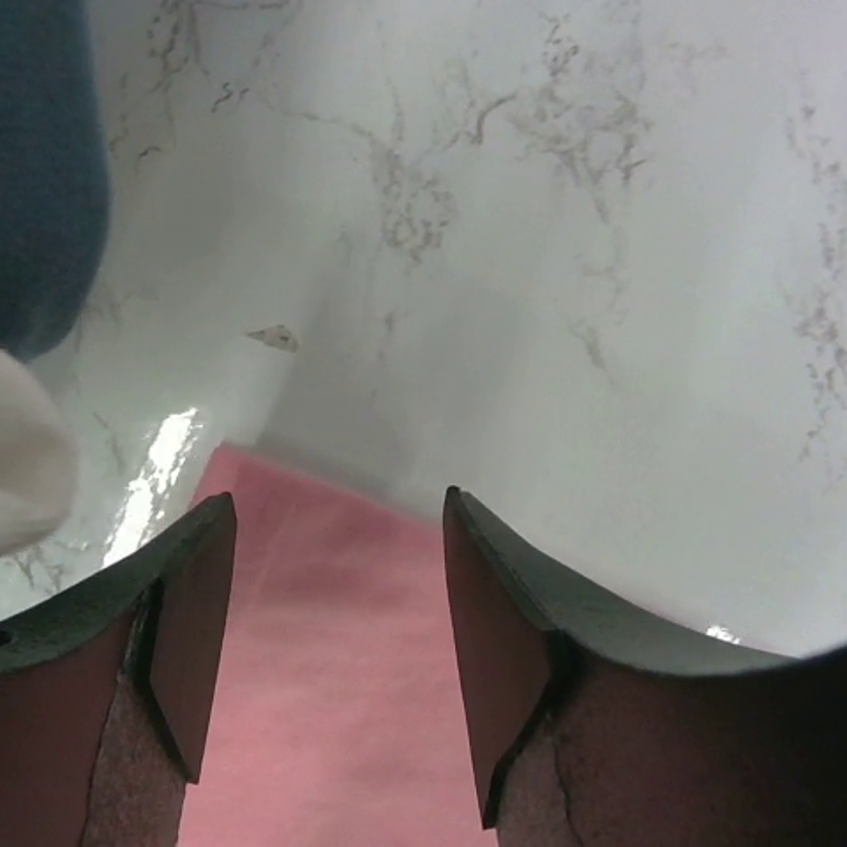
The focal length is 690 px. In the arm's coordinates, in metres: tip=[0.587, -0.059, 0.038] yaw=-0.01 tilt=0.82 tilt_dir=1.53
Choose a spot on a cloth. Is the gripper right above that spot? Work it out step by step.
Cloth: at (339, 749)
Spot straight below the gripper: (334, 499)
Offset right in the image ~ 0.001 m
Offset up in the image ~ -0.065 m
Image right, in the arm's axes = (cos(yaw), sin(yaw)) = (cos(-0.01), sin(-0.01)) = (1.000, -0.010)
Image up, in the arm's axes = (-sin(yaw), cos(yaw)) = (0.010, 1.000)
Move = offset right * image right + offset up * image up = 0.001 * (1.000, -0.010) + (-0.065) * (0.010, 1.000) = (0.000, -0.065) m
New position = tip + move = (0.587, -0.059) + (0.000, -0.065) = (0.587, -0.124) m
Length of the move = sqrt(0.000**2 + (-0.065)**2) = 0.065 m
Lined up (within 0.02 m)? 0.065 >= 0.02, so no
